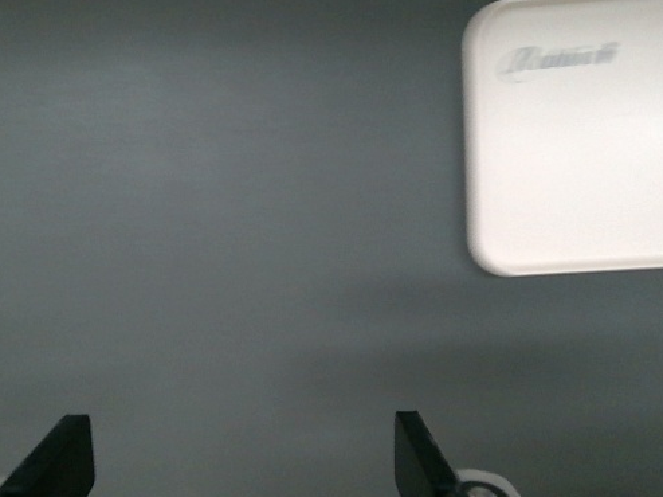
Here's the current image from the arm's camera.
<question>How much should the hand move in the plane at right angles to the fingers to point right at the tray at pixel (589, 122) in centimetres? A rough figure will do.</question>
<answer>right: 26 cm, up: 14 cm</answer>
<question>How far does the hand have to reach forward to get level with the tray at pixel (589, 122) in centimetres? A rough figure will do.</question>
<answer>approx. 27 cm</answer>
